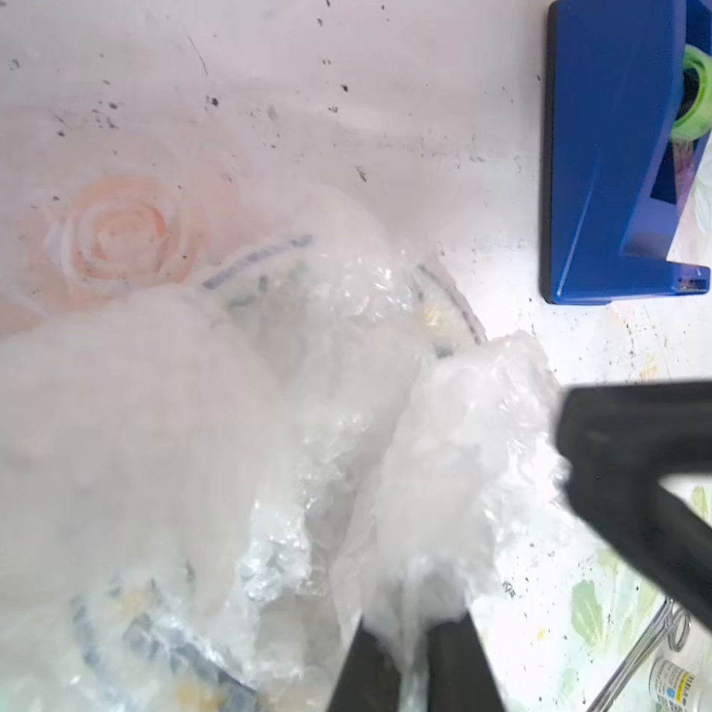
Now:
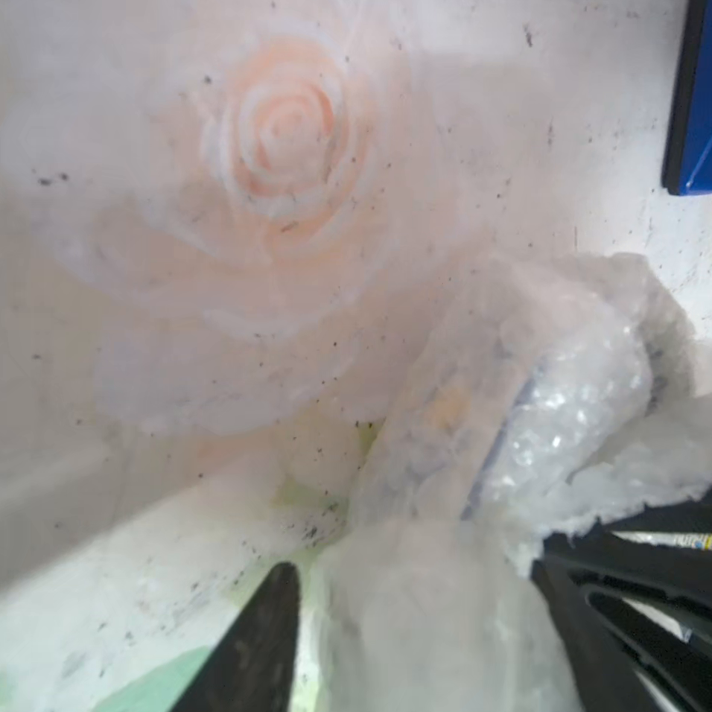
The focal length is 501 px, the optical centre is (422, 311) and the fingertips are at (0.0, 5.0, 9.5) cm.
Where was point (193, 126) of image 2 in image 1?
[40, 227]
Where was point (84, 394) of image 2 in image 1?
out of view
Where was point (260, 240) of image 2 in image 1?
[92, 309]
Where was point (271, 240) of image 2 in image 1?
[102, 309]
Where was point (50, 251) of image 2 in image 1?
out of view
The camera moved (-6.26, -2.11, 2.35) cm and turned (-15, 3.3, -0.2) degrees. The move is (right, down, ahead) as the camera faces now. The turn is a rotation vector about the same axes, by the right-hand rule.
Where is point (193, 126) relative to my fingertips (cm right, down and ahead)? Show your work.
Same point in image 1: (40, 227)
Lens distortion: small
With the camera's turn undone = (40, 227) rotated by (15, -3.3, 0.2) degrees = (-44, 72)
Disparity in x = -44 − 193 = -237 px
Pixels from centre = -44 − 422 = -466 px
Depth = (focal length × move right − pixels from centre × move ahead) ÷ disparity = (501 × (-6.26) − (-466) × 2.35) ÷ (-237) = (-3136.26 − (-1095.1)) ÷ (-237) = -2041.16 ÷ (-237) = 8.6 cm
Right of the camera ≈ -3.9 cm
Down from the camera ≈ -3.0 cm
From the fingertips = (right, down, depth) − fingertips = (-3.9, -3.0, 8.6) − (0.0, 5.0, 9.5) = (-3.9, -8.0, -0.9) cm
If I closed now, would that point be between the fingertips? no
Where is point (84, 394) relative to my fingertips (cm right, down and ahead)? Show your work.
Same point in image 1: out of view, so can't triangulate
Estimated depth ≈ 8.4 cm
Right of the camera = (x − centre x) × depth ÷ focal length = (84 − 422) × 8.4 ÷ 501 = -5.7 cm
Down from the camera = (y − centre y) × depth ÷ focal length = (394 − 311) × 8.4 ÷ 501 = 1.4 cm
From the fingertips = (right, down, depth) − fingertips = (-5.7, 1.4, 8.4) − (0.0, 5.0, 9.5) = (-5.7, -3.6, -1.1) cm
If I closed now, would that point be between the fingertips? no
